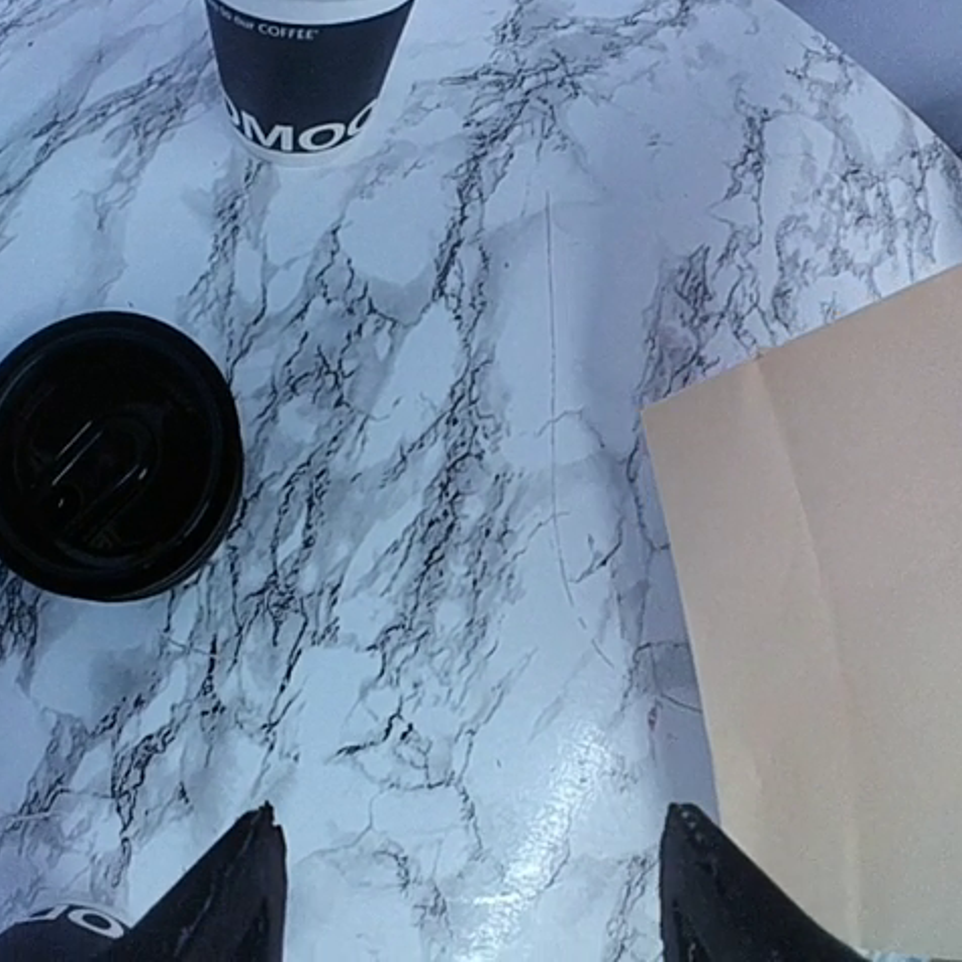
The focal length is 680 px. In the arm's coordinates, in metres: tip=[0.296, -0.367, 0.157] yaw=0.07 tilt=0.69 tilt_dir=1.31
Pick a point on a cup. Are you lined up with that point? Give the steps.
Cup: at (302, 57)
Where the gripper would land if it went straight down: (365, 724)
Gap right in the image ≈ -0.038 m
Gap up in the image ≈ 0.218 m
Image right, in the arm's axes = (cos(yaw), sin(yaw)) = (cos(0.07), sin(0.07)) = (0.998, 0.070)
Image up, in the arm's axes = (-sin(yaw), cos(yaw)) = (-0.070, 0.998)
Move = gap right × image right + gap up × image up = -0.038 × (0.998, 0.070) + 0.218 × (-0.070, 0.998) = (-0.053, 0.215) m
New position = tip + move = (0.296, -0.367) + (-0.053, 0.215) = (0.243, -0.152) m
Length of the move = √((-0.053)² + 0.215²) = 0.221 m
Lined up (within 0.02 m)? 0.221 ≥ 0.02, so no
